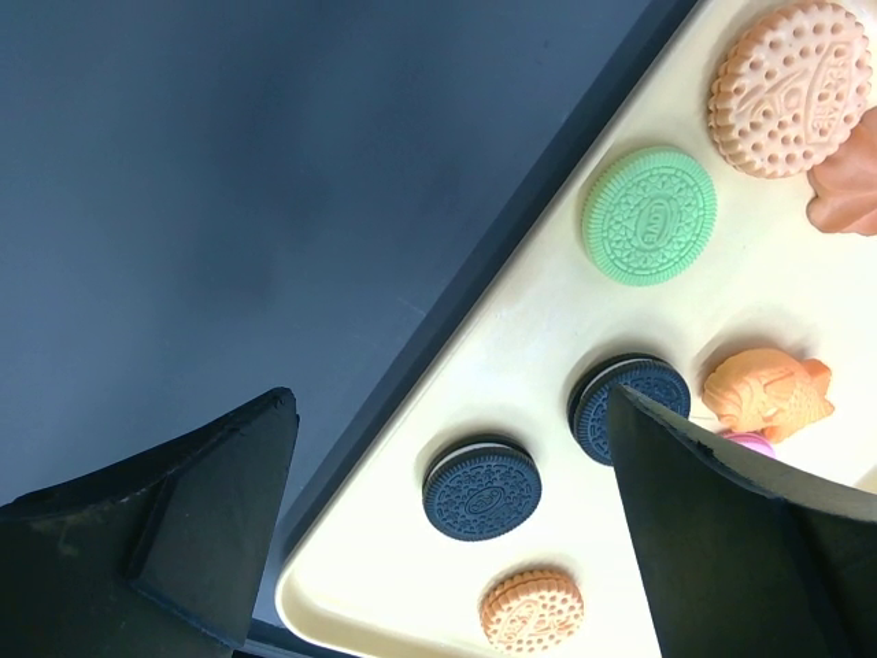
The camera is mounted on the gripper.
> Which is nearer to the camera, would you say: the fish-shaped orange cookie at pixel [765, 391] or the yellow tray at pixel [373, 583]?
The nearer one is the fish-shaped orange cookie.
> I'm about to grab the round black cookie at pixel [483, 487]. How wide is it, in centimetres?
Roughly 4.5 centimetres.
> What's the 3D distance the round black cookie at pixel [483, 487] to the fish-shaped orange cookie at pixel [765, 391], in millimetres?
Roughly 110 millimetres in a straight line.
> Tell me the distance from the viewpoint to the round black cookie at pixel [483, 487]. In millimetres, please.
About 201 millimetres from the camera.
